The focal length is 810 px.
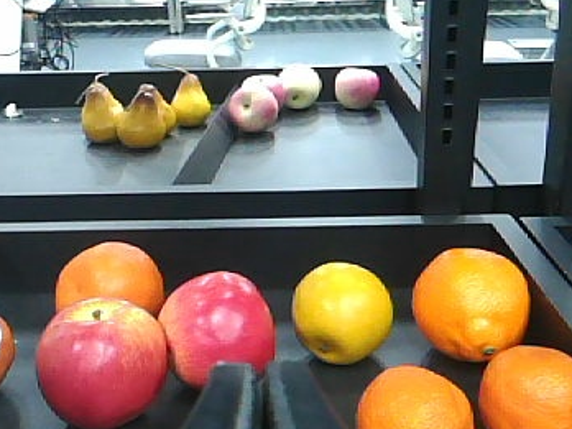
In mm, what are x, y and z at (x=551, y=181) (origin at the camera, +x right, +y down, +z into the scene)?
(274, -33, 852)

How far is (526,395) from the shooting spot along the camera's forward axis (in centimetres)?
54.2

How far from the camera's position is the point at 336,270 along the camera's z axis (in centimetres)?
67.9

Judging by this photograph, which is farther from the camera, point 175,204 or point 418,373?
point 175,204

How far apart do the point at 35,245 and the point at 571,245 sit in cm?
53.2

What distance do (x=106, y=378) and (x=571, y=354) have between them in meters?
0.337

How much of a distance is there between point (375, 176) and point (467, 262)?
485 mm

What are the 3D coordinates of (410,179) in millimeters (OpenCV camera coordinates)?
(172, -47, 1133)

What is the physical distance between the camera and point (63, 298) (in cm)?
69.3

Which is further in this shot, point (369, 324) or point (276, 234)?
point (276, 234)

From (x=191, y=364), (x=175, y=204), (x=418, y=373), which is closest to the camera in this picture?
(x=418, y=373)

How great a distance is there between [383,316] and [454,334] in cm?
5.8

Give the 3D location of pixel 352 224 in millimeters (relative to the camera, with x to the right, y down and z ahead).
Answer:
(67, 11, 813)

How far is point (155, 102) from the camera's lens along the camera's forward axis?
129.9 centimetres

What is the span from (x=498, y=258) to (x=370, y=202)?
9.84 inches

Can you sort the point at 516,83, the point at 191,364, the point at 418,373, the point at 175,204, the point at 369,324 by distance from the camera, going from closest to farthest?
the point at 418,373 → the point at 191,364 → the point at 369,324 → the point at 175,204 → the point at 516,83

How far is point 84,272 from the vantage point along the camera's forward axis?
689 millimetres

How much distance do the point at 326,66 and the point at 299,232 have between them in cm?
81.3

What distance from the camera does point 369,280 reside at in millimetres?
673

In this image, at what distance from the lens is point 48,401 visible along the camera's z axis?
0.582 metres

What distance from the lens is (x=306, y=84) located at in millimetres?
1507

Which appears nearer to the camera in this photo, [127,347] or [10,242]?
[127,347]

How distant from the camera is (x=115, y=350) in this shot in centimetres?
57.5
